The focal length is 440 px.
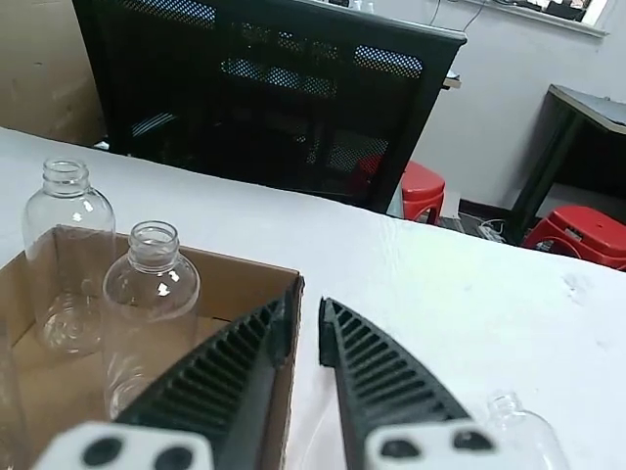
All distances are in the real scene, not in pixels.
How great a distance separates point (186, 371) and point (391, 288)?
371mm

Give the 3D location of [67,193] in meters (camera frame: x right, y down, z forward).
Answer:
(-0.141, -0.023, 0.246)

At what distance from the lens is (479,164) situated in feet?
7.212

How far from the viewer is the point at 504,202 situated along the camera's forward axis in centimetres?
230.6

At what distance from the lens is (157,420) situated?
8.2 cm

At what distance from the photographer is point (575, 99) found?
178.5 cm

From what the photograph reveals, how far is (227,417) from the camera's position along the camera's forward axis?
86mm

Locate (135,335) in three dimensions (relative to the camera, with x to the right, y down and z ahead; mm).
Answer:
(-95, 51, 225)

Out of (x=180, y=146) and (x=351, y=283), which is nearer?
(x=351, y=283)

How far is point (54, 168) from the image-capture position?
0.240m

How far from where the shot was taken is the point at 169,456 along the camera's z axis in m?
0.069

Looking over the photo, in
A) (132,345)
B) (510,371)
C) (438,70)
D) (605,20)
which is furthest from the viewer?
(605,20)

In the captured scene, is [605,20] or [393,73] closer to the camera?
[393,73]

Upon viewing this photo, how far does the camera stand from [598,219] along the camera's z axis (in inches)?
68.23

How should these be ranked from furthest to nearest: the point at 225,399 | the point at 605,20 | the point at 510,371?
the point at 605,20, the point at 510,371, the point at 225,399

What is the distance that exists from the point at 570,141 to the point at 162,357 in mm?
2106

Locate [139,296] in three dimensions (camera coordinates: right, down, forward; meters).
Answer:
(-0.089, 0.030, 0.216)

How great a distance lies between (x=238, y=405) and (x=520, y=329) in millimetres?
418

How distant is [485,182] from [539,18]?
0.761m

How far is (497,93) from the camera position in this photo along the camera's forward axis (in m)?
2.002

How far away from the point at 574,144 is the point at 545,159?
0.129m

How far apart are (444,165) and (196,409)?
2.276 meters

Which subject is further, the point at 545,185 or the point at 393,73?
the point at 545,185
